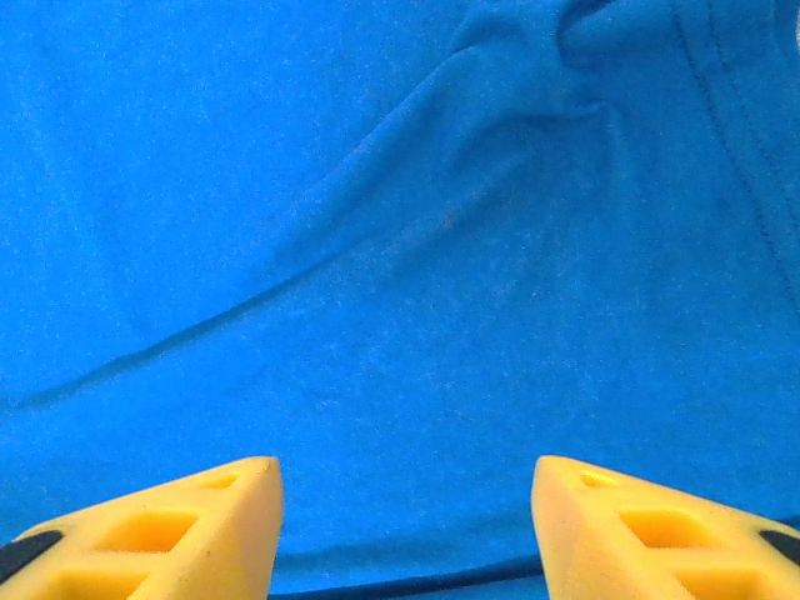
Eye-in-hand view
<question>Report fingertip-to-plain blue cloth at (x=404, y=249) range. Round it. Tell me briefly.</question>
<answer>The fingertips are 0.08m from the plain blue cloth at (x=404, y=249).</answer>
